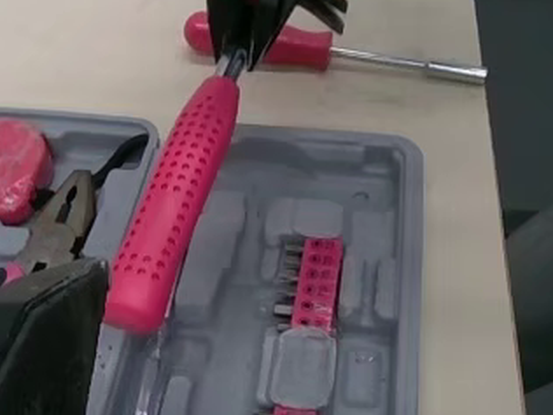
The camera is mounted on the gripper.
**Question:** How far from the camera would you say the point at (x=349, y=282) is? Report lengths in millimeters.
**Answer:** 278 millimeters

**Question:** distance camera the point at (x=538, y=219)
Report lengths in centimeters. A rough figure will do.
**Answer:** 46 centimeters

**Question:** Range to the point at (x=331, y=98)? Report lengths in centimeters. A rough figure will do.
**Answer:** 37 centimeters

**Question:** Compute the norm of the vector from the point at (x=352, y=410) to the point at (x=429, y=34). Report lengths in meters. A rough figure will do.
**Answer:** 0.24 meters

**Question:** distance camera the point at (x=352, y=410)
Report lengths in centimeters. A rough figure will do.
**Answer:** 25 centimeters

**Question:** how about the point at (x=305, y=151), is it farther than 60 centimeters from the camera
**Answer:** No

